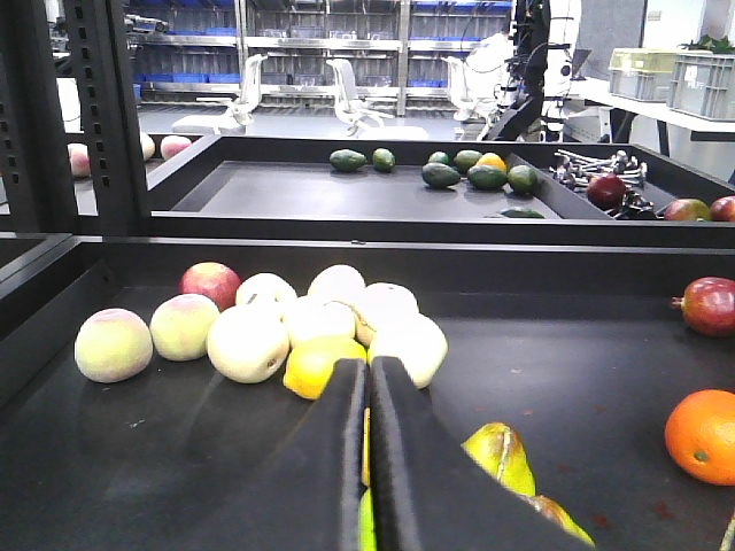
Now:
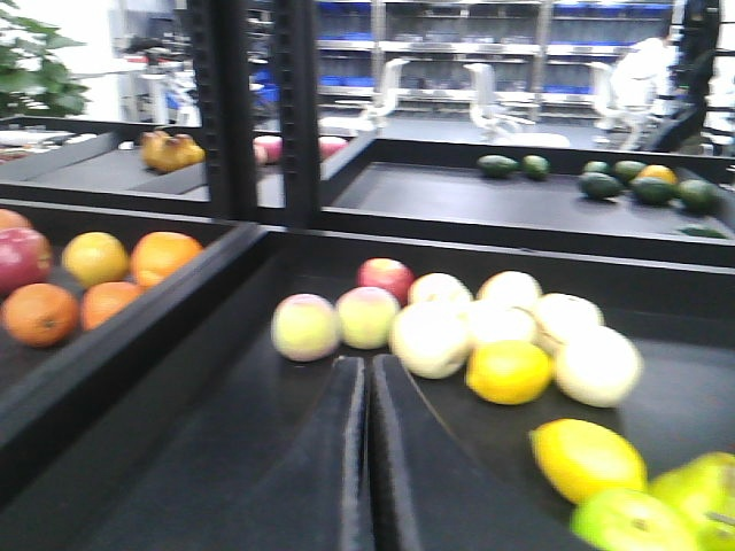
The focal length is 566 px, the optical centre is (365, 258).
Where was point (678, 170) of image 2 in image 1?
[511, 156]
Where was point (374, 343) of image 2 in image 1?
[192, 354]
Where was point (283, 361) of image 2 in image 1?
[88, 383]
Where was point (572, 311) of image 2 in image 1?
[390, 299]
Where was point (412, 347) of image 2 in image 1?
[227, 353]
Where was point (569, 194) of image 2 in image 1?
[412, 184]
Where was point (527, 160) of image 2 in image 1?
[376, 153]
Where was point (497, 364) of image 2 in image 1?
[309, 361]
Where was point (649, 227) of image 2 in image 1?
[477, 212]
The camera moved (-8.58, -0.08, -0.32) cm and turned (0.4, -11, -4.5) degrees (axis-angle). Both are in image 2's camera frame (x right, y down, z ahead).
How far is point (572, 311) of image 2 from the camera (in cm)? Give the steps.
Same point in image 1: (390, 299)
Lens distortion: small
Without the rotation = (390, 299) rotated by (-0.4, 11, 4.5) degrees = (498, 310)
Parallax in x = 498 − 572 = -74 px
Pixels from centre = 498 − 365 = 133 px
Depth = (focal length × move right − pixels from centre × move ahead) ÷ parallax = (566 × (-8.58) − 133 × (-0.32)) ÷ (-74) = (-4856.28 − (-42.56)) ÷ (-74) = -4813.72 ÷ (-74) = 65.1 cm
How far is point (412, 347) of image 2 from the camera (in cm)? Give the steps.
Same point in image 1: (227, 353)
Lens distortion: small
Without the rotation = (227, 353) rotated by (-0.4, 11, 4.5) degrees = (331, 348)
Parallax in x = 331 − 412 = -81 px
Pixels from centre = 331 − 365 = -34 px
Depth = (focal length × move right − pixels from centre × move ahead) ÷ parallax = (566 × (-8.58) − (-34) × (-0.32)) ÷ (-81) = (-4856.28 − 10.88) ÷ (-81) = -4867.16 ÷ (-81) = 60.1 cm
